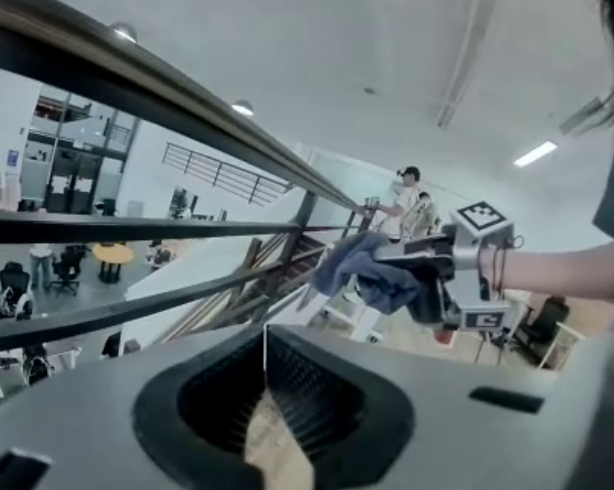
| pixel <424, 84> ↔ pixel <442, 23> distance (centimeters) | 153.3 |
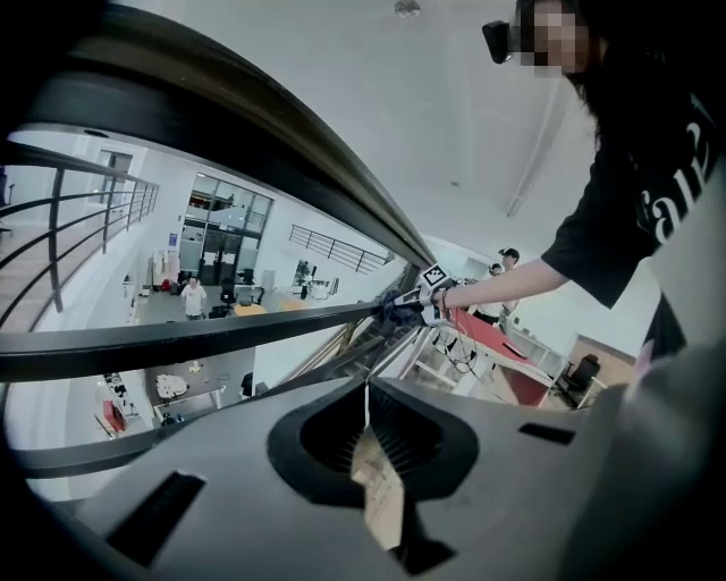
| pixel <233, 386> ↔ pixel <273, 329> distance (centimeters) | 473.9 |
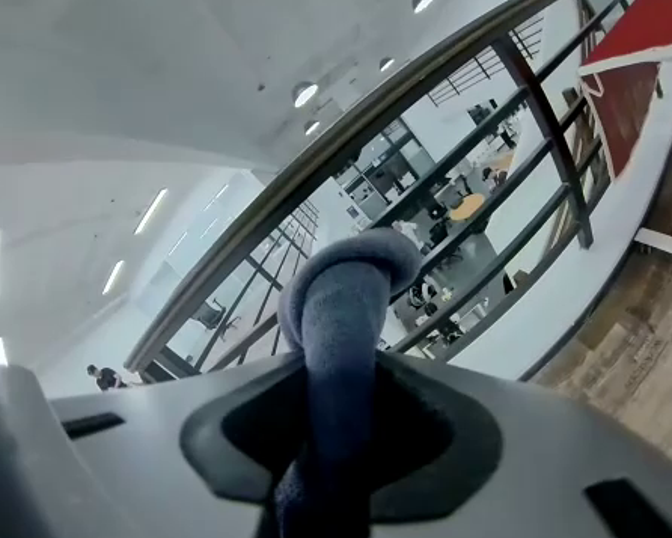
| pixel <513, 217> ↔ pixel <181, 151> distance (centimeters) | 386.8 |
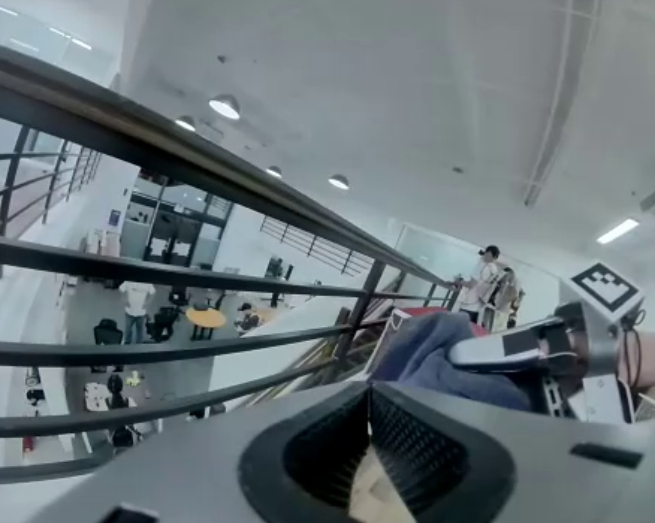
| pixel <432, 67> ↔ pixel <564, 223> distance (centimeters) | 474.7 |
